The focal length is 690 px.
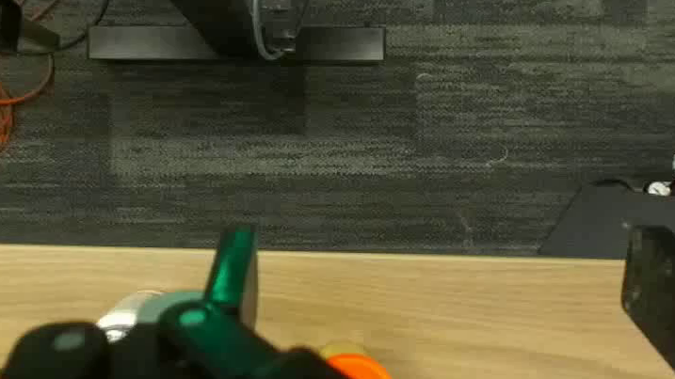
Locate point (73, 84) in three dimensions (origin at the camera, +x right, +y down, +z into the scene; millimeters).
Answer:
(-567, -227, 1456)

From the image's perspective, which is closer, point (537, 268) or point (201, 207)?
point (537, 268)

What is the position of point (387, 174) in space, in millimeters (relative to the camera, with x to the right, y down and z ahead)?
(107, -34, 1498)

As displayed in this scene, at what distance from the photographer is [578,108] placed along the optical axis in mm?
1513

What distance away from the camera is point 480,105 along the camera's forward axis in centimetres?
150.2

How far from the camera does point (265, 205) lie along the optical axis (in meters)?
1.486

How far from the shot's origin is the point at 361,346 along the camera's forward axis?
430 mm

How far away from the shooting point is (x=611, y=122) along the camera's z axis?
1.518 metres

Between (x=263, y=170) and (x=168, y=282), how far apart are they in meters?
1.069

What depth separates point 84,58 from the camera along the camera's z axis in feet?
4.768

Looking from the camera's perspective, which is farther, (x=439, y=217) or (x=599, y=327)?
(x=439, y=217)

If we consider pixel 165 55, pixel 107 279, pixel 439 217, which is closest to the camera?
pixel 107 279

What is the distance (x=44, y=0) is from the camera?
4.718 feet

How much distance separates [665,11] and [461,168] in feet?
1.839

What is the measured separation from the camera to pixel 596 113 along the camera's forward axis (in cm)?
151.5

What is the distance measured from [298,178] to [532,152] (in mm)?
509

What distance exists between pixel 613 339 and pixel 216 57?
111.9cm

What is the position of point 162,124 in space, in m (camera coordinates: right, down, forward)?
(-0.378, -0.140, 1.470)

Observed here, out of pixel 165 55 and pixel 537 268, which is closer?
pixel 537 268

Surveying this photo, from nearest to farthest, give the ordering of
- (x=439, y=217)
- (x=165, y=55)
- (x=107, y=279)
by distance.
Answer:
1. (x=107, y=279)
2. (x=165, y=55)
3. (x=439, y=217)

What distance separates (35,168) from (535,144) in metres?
1.081

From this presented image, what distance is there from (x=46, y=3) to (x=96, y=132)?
11.63 inches

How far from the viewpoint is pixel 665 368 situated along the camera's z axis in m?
0.441
